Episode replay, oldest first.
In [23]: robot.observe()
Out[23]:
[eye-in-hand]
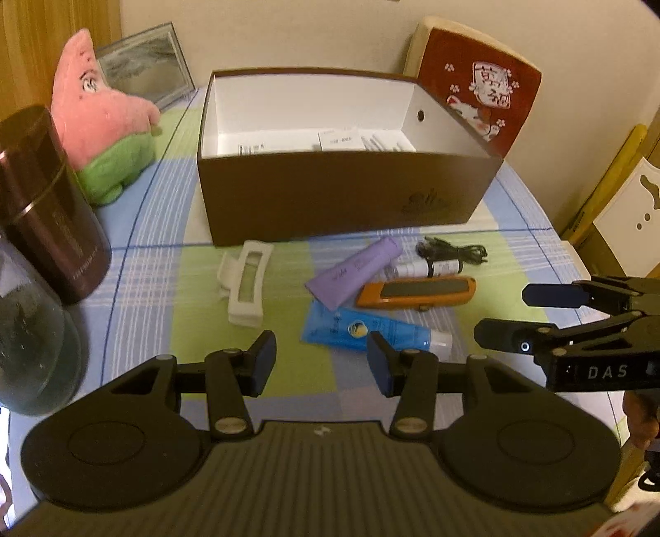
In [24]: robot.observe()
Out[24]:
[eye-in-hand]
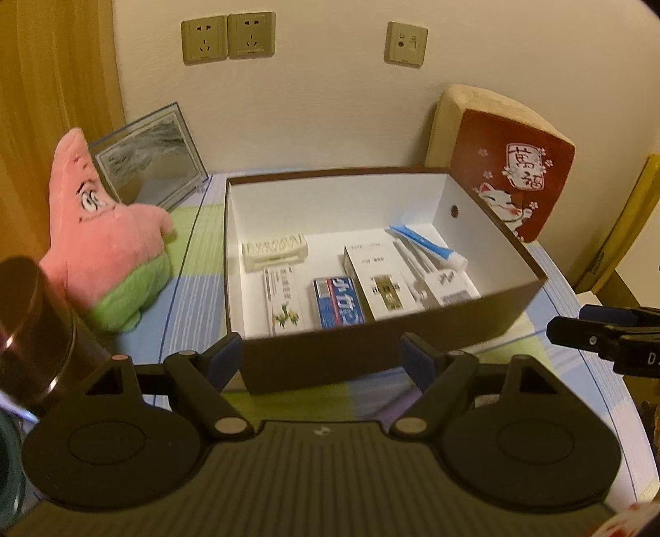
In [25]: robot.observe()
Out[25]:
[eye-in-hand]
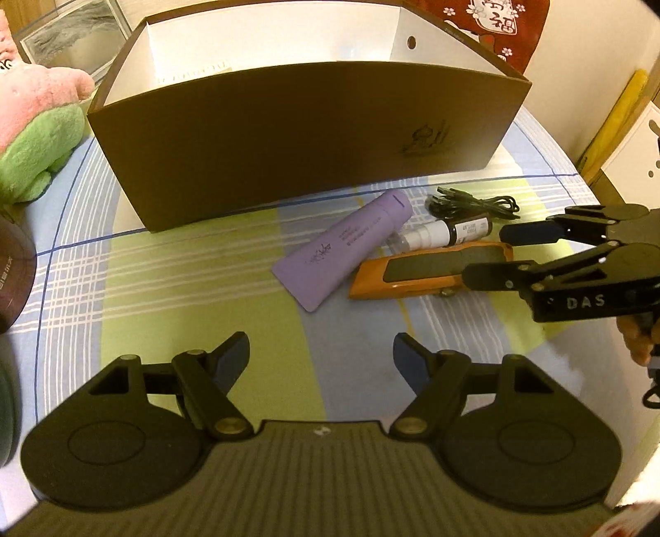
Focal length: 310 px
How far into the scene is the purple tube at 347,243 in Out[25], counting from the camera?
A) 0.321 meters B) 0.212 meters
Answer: B
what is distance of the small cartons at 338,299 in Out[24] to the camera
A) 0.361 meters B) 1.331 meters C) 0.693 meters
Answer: A
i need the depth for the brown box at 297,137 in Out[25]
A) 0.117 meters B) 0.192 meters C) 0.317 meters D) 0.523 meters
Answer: B
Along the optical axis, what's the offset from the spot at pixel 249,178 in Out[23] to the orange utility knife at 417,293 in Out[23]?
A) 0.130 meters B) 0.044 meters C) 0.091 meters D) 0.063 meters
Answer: B
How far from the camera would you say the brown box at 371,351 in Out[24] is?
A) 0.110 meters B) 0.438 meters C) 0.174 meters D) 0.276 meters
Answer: D
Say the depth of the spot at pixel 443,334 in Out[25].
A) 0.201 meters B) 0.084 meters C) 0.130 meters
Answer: A
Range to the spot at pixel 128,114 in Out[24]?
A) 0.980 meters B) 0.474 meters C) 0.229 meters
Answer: B
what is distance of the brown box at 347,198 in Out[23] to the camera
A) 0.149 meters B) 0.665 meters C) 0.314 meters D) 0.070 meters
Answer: C
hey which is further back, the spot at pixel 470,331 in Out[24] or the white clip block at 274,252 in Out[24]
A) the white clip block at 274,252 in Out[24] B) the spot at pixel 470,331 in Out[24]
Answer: A
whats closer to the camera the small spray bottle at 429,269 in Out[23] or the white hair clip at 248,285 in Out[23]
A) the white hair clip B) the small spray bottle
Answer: A
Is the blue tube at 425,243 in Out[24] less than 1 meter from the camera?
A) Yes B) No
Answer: A
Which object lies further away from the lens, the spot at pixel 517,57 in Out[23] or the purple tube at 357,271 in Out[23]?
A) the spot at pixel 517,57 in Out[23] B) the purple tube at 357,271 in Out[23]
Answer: A
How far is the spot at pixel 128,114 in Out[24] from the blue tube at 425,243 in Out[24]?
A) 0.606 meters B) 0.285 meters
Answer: A
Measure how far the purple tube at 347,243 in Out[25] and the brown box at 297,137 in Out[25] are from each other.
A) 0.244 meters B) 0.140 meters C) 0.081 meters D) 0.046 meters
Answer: C
